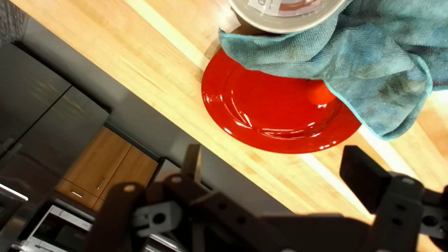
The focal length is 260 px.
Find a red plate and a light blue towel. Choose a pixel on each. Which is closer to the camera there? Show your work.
Red plate: at (280, 112), depth ≈ 45.0 cm
Light blue towel: at (374, 63), depth ≈ 27.8 cm
Comparison: 27.8 < 45.0
Answer: light blue towel
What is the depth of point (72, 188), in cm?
200.0
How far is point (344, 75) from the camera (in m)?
0.303
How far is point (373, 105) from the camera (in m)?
0.331
